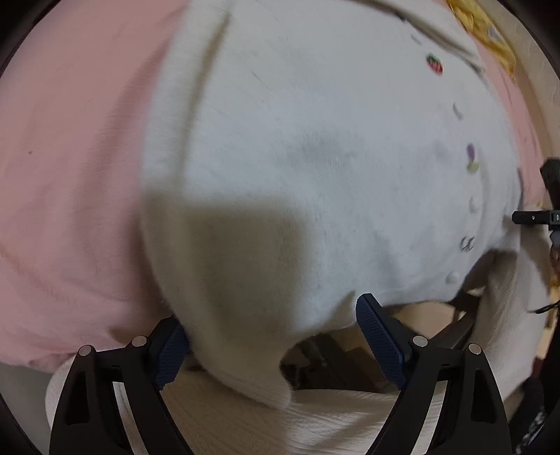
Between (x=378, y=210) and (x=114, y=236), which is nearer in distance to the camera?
(x=114, y=236)

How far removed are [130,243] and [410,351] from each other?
0.148 meters

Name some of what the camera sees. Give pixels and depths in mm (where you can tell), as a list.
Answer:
- strawberry [434, 64]
- pink sheet [70, 175]
- white knitted cardigan [315, 147]: 112 mm

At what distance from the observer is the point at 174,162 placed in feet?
0.305

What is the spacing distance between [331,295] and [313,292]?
0.052 feet

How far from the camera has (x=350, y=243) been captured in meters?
0.131

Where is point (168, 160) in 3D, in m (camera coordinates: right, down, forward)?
(-0.056, -0.039, 0.093)

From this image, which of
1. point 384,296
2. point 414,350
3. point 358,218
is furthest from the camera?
point 384,296

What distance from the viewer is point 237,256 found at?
0.364ft

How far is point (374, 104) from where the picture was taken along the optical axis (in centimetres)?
11.6

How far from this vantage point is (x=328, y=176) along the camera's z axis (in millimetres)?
119

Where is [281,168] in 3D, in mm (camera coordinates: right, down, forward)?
(1, -36, 109)

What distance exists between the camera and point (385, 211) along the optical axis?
13.8 cm

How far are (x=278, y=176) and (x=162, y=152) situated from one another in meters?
0.062

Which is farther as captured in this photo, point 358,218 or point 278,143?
point 358,218

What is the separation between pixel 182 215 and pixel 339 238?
0.089 meters

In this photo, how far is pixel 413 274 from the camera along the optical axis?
17.1 centimetres

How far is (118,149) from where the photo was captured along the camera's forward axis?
88mm
